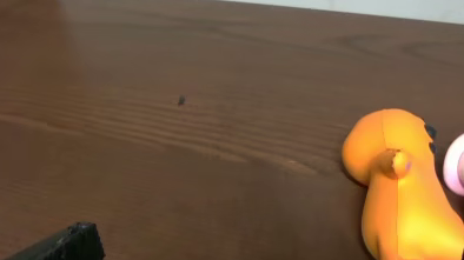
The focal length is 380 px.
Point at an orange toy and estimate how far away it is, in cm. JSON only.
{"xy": [416, 232], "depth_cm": 22.4}
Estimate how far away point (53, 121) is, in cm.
37.6
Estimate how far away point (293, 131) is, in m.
0.370
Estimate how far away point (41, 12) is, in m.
0.587
